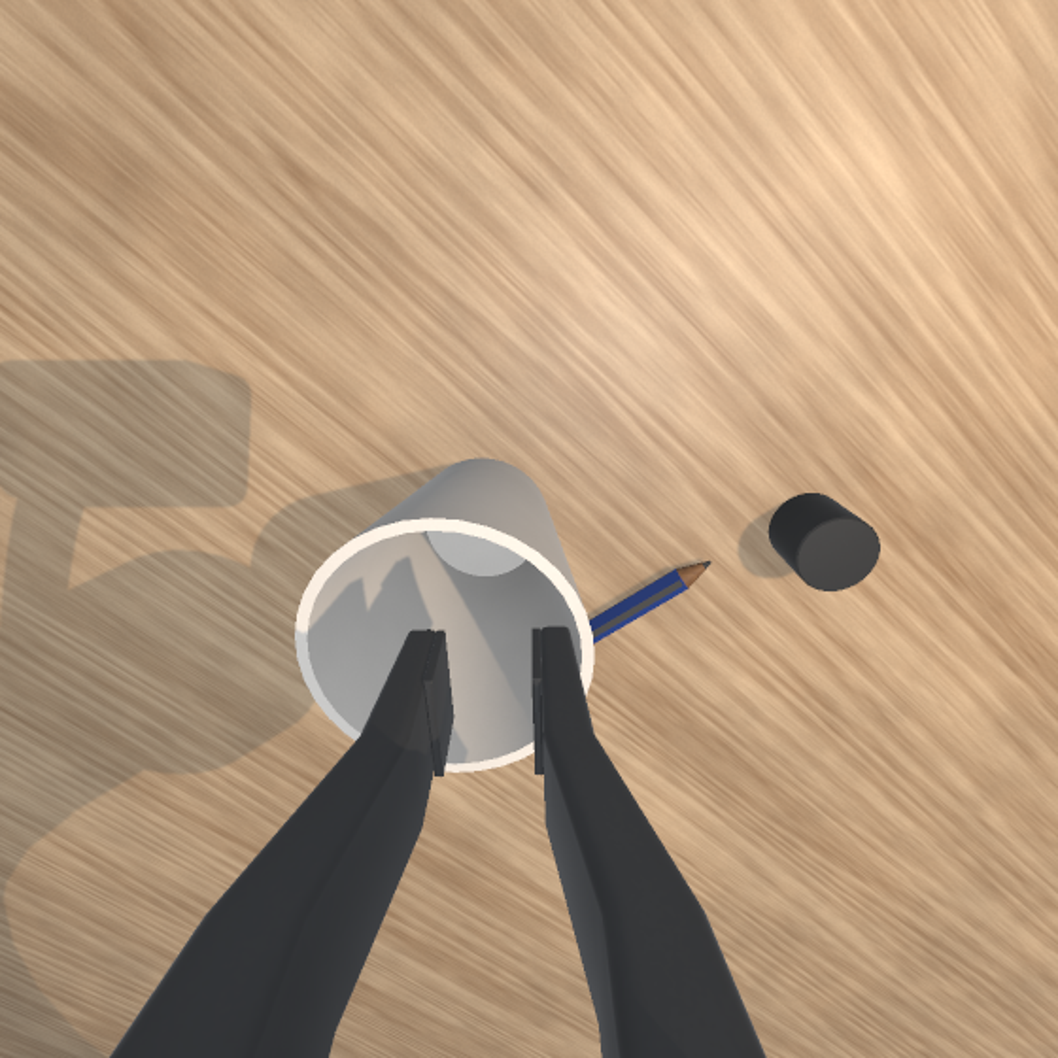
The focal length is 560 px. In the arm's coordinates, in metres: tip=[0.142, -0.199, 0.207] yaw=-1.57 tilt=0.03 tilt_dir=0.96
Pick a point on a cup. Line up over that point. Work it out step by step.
Cup: at (452, 599)
Going straight down, the gripper lands at: (518, 495)
Error right in the picture ≈ -0.025 m
Error up in the picture ≈ -0.035 m
Picture right, in the arm's axes = (cos(yaw), sin(yaw)) = (cos(-1.57), sin(-1.57)) = (0.001, -1.000)
Picture up, in the arm's axes = (-sin(yaw), cos(yaw)) = (1.000, 0.001)
Move = error right × picture right + error up × picture up = -0.025 × (0.001, -1.000) + (-0.035) × (1.000, 0.001) = (-0.035, 0.025) m
Goal = tip + move = (0.142, -0.199) + (-0.035, 0.025) = (0.107, -0.174) m
Distance to move = √((-0.035)² + 0.025²) = 0.043 m
Lined up to begin with (within 0.02 m)? 0.043 ≥ 0.02, so no
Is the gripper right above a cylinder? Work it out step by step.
Cylinder: at (824, 541)
Going straight down, the gripper lands at: (518, 495)
Error right in the picture ≈ 0.106 m
Error up in the picture ≈ -0.011 m
Picture right, in the arm's axes = (cos(yaw), sin(yaw)) = (cos(-1.57), sin(-1.57)) = (0.001, -1.000)
Picture up, in the arm's axes = (-sin(yaw), cos(yaw)) = (1.000, 0.001)
Move = error right × picture right + error up × picture up = 0.106 × (0.001, -1.000) + (-0.011) × (1.000, 0.001) = (-0.011, -0.106) m
Goal = tip + move = (0.142, -0.199) + (-0.011, -0.106) = (0.131, -0.305) m
Distance to move = √((-0.011)² + (-0.106)²) = 0.107 m
Lined up (within 0.02 m)? 0.107 ≥ 0.02, so no
